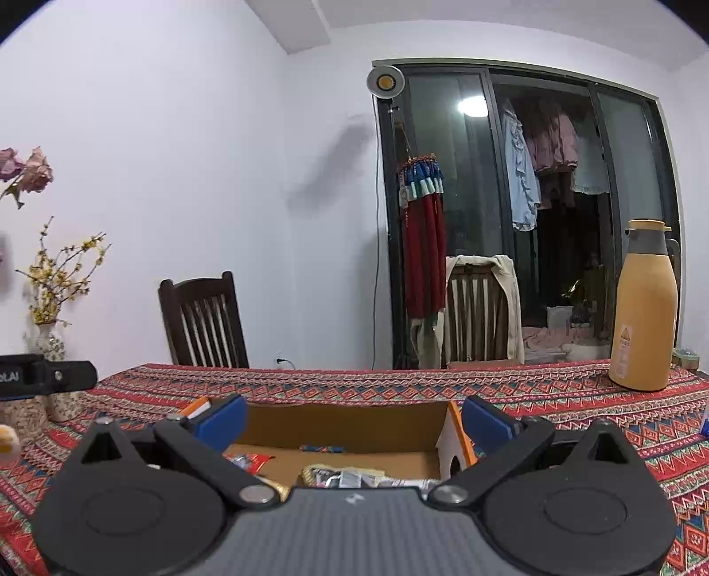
(1) What depth does the camera see the open cardboard box located at (346, 417) at (cm)? Leave out the unit.
Solution: 39
(2) What depth does the camera see the red packet located at (252, 461) at (cm)? Leave out the unit.
Solution: 33
(3) What depth does the camera see pixel (631, 253) at (cm)? Leave out the unit.
Solution: 44
(4) What depth does the camera see pixel (587, 204) at (cm)? Leave out the unit.
Solution: 290
(5) What depth does the camera see pixel (518, 173) at (cm)? Leave out the unit.
Solution: 212
(6) What depth does the camera see pixel (446, 402) at (cm)? Leave out the unit.
Solution: 37
